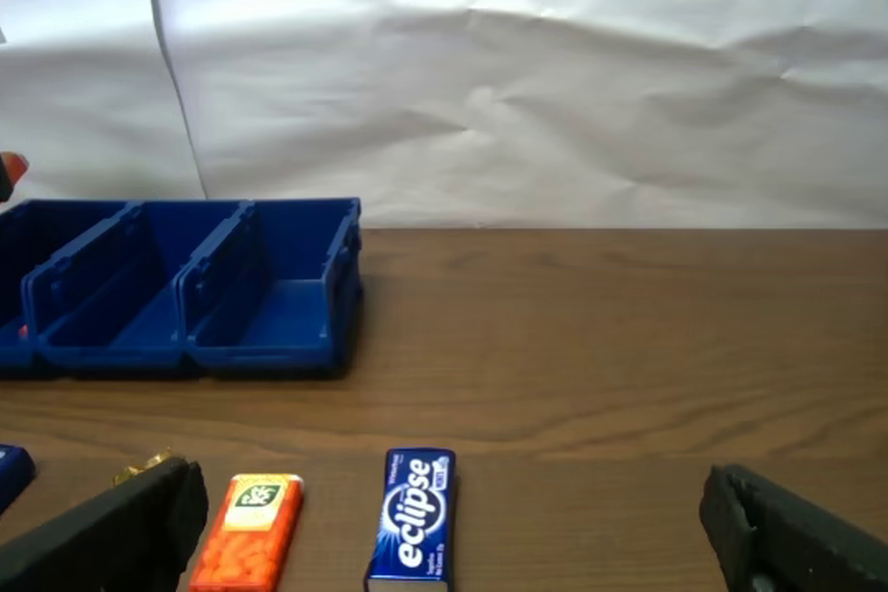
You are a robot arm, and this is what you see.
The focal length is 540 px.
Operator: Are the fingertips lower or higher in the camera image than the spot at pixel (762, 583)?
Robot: higher
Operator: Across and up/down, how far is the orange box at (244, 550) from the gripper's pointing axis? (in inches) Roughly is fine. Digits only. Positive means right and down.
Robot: (-4, 6)
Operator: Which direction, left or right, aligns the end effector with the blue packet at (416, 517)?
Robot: left
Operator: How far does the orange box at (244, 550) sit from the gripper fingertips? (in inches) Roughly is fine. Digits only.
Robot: 8
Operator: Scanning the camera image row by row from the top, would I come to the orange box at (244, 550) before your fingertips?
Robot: no
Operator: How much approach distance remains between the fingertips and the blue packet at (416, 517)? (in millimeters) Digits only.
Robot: 106
